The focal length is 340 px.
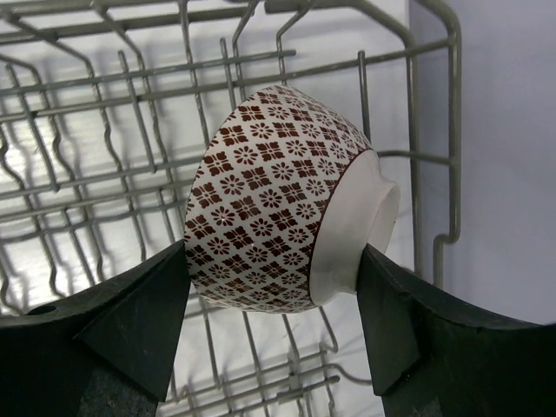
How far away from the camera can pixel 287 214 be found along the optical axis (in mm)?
123

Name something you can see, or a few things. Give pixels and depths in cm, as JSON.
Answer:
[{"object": "dish rack", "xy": [453, 130], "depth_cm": 17.9}]

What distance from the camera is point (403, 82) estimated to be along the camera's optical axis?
0.257 meters

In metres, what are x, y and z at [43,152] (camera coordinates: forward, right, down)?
(0.206, -0.147, -0.033)

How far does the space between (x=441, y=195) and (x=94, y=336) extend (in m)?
0.238

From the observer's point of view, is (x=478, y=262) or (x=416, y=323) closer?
(x=416, y=323)

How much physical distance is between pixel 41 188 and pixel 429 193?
10.43 inches

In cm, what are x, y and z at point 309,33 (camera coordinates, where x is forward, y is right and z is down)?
(23.1, 1.7, -11.8)

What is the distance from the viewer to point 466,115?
0.824ft

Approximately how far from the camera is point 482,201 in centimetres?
25.2

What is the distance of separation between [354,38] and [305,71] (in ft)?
0.152

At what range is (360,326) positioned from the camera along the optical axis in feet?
0.993

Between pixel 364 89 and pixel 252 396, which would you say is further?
pixel 252 396

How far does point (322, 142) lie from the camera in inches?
5.17

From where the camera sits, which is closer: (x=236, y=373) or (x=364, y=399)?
(x=236, y=373)

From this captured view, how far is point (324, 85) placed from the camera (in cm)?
24.0

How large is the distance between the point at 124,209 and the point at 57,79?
0.282 feet

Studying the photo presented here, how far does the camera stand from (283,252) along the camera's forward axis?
0.125 metres
